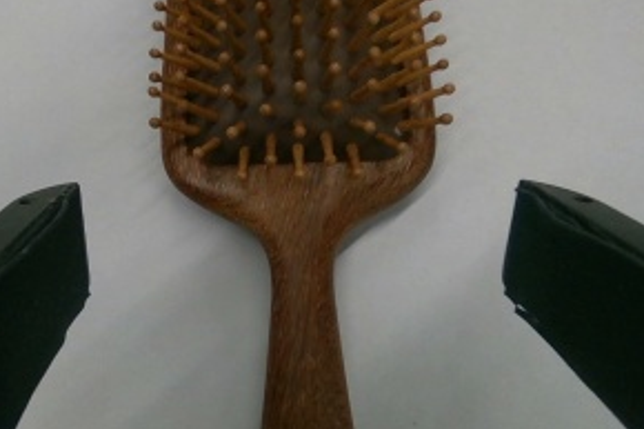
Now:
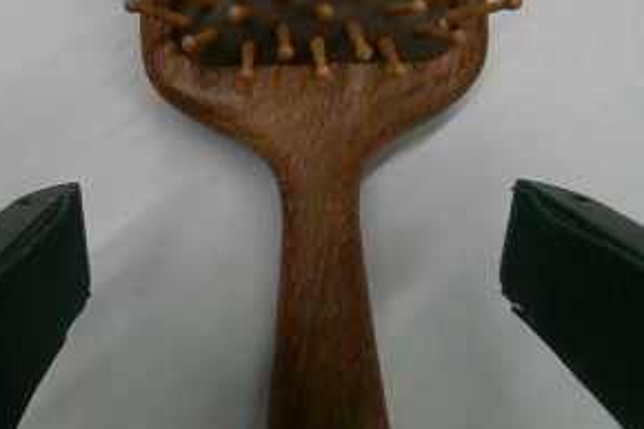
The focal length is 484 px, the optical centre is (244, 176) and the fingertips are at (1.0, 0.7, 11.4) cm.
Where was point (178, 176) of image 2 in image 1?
[189, 250]
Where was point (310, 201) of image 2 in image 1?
[293, 273]
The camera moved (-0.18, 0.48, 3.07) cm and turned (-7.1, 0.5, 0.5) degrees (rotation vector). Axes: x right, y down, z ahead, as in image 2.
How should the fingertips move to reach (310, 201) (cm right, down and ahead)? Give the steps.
In image 1: (293, 273)
Lens distortion: small
Without the rotation = (293, 273) rotated by (7.1, -0.5, -0.5) degrees = (289, 211)
Parallax in x = 289 - 310 = -21 px
Pixels from centre = 289 - 244 = 45 px
Depth = (focal length · move right - pixels from centre · move ahead) / parallax = (484 · (-0.18) - 45 · 3.07) / (-21) = (-87.12 - 138.15) / (-21) = -225.27 / (-21) = 10.7 cm
Right of the camera = (x - centre x) · depth / focal length = (310 - 244) · 10.7 / 484 = 1.5 cm
Down from the camera = (y - centre y) · depth / focal length = (201 - 176) · 10.7 / 484 = 0.6 cm
From the fingertips = (right, down, depth) - fingertips = (1.5, 0.6, 10.7) - (1.0, 0.7, 11.4) = (0.5, -0.1, -0.7) cm
Between the fingers? yes
